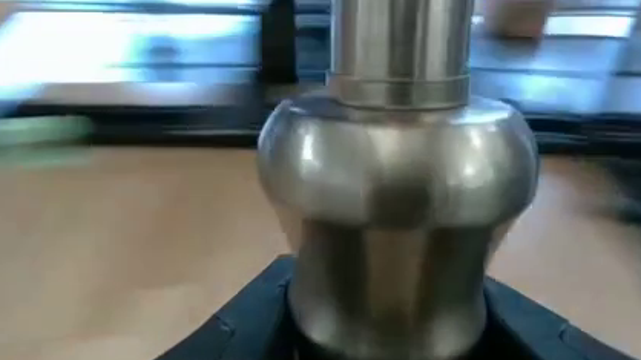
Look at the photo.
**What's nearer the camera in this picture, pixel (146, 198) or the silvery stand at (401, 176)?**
silvery stand at (401, 176)

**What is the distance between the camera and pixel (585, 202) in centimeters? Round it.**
55

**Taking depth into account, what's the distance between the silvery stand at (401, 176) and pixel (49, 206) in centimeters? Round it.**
59

